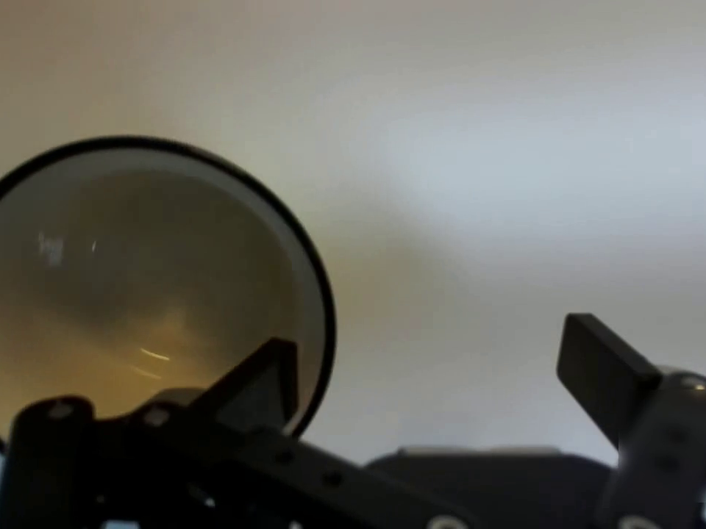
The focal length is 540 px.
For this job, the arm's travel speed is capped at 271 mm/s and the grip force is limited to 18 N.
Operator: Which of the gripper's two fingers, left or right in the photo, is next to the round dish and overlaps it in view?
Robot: The left finger
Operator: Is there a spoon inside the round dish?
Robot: No, there is no spoon in the dish.
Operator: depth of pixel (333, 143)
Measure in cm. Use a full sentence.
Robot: The depth at pixel (333, 143) is 21.7 cm.
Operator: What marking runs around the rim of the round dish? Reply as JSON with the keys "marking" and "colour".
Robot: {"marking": "band", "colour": "black"}
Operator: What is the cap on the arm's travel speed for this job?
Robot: 271 mm/s
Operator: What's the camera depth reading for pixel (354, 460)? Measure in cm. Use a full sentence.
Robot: The estimated depth of pixel (354, 460) from the camera is 8.6 cm.
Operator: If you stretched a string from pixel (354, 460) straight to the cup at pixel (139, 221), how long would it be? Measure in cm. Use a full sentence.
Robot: The straight-line distance between pixel (354, 460) and the cup at pixel (139, 221) is 14.0 cm.
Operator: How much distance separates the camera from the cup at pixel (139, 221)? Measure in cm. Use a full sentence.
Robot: The camera is separated from the cup at pixel (139, 221) by 19.2 cm.
